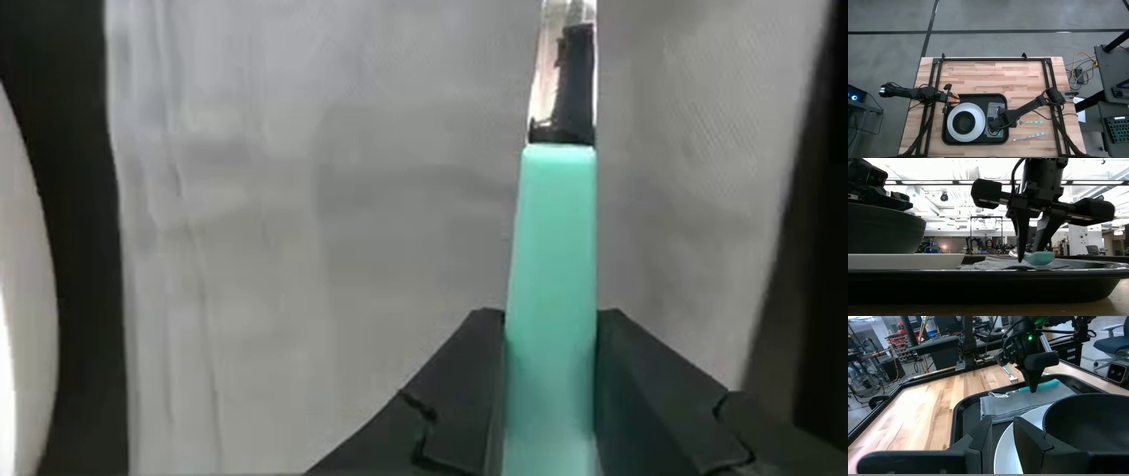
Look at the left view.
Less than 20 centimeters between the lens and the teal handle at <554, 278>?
yes

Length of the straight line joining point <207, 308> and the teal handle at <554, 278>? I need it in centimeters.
7.6

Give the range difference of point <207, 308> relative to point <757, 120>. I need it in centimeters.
4.1

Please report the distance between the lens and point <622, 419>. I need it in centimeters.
8.0

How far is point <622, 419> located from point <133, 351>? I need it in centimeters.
11.5

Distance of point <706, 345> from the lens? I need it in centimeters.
11.3

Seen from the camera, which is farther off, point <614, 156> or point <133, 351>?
point <133, 351>

